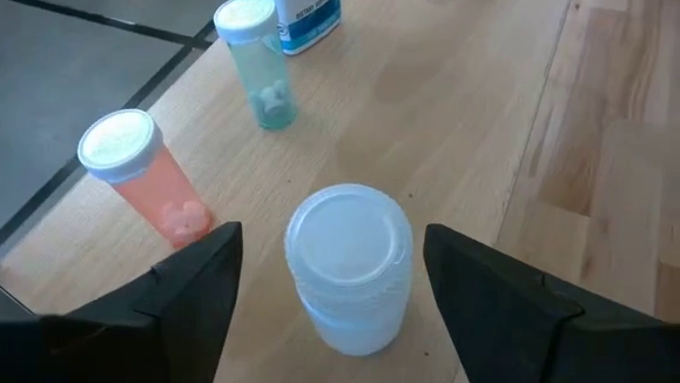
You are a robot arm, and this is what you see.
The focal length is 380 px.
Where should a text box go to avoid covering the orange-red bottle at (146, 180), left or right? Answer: right
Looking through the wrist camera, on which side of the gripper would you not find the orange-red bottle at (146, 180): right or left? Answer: right
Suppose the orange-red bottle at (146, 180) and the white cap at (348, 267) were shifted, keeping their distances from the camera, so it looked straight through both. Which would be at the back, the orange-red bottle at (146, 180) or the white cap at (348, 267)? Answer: the orange-red bottle
